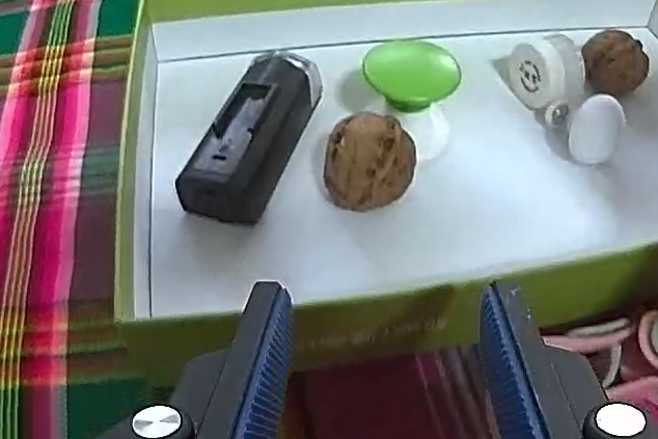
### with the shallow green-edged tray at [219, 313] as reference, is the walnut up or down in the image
up

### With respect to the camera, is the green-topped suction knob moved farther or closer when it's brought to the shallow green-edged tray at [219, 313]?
closer

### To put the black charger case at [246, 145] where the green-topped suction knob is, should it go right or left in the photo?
right

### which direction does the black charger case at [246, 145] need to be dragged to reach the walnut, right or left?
right

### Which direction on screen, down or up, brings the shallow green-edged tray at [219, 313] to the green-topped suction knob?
up

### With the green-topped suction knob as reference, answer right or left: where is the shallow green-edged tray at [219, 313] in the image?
left

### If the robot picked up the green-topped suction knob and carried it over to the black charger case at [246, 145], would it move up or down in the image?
down

